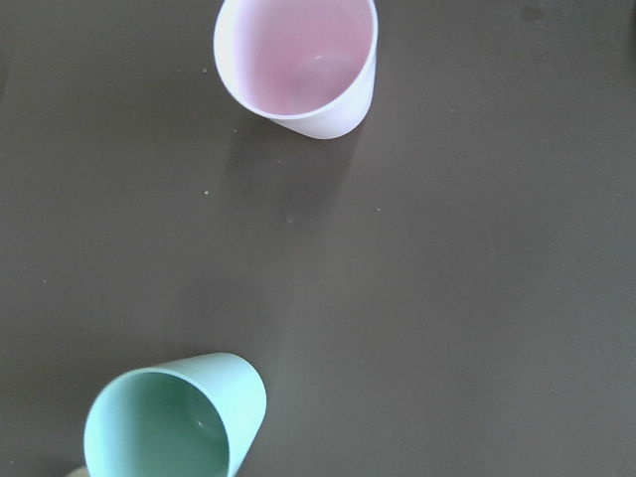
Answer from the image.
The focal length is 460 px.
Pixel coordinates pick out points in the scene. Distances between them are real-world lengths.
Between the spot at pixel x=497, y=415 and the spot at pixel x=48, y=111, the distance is fourteen inches.
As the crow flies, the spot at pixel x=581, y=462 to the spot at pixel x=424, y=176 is seven inches.
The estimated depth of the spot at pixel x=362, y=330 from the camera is eleven inches.
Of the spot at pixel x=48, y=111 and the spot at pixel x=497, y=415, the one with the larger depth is the spot at pixel x=48, y=111.
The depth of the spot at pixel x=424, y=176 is eleven inches.
